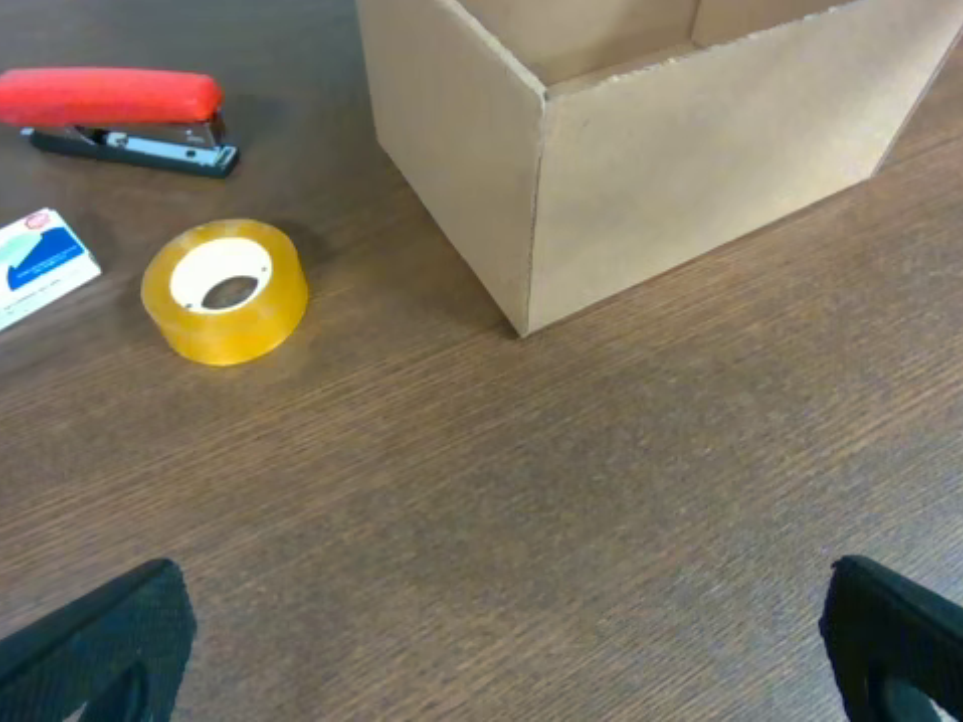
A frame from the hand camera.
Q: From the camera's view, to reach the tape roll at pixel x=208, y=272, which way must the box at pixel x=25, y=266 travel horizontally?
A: Right
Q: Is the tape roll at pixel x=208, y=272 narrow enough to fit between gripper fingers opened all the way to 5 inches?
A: Yes
